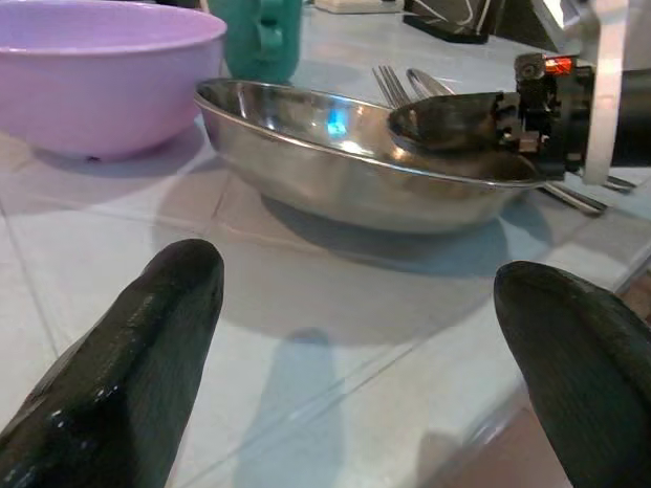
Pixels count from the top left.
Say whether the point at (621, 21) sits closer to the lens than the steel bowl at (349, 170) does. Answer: no
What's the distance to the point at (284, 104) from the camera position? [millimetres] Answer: Depth: 254mm.
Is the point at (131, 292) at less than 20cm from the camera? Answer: yes
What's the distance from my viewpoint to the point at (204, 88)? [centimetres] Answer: The point at (204, 88) sits about 21.0cm away.
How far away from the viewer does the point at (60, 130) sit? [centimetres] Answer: The depth is 19.7cm.
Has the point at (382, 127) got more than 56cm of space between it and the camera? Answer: no
